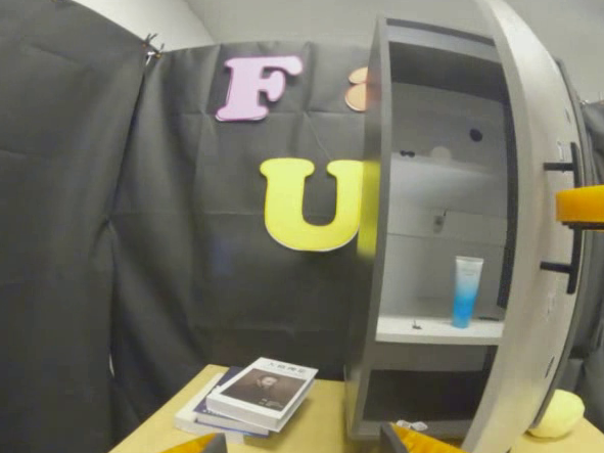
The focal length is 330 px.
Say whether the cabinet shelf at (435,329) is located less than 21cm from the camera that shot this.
Nope.

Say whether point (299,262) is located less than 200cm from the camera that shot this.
Yep.

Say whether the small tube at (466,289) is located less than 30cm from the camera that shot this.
Nope.

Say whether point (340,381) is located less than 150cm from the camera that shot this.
Yep.

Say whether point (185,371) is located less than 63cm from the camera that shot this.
Nope.

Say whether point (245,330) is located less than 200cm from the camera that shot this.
Yep.

